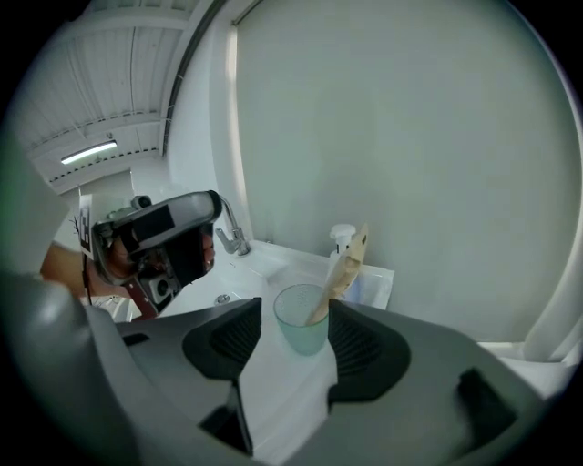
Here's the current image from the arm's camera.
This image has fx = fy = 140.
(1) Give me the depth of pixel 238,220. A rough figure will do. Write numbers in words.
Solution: Seventy-nine centimetres.
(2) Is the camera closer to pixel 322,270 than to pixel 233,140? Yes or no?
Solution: Yes.
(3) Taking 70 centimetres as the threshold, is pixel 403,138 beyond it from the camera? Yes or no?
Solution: No.
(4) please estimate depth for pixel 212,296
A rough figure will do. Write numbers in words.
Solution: Forty-eight centimetres.
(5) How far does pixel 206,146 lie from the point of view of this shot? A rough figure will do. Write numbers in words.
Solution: Sixty-four centimetres.
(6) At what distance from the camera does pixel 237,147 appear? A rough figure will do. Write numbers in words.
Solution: Sixty-nine centimetres.
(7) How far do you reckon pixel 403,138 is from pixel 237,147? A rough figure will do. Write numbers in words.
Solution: Seventy-nine centimetres.
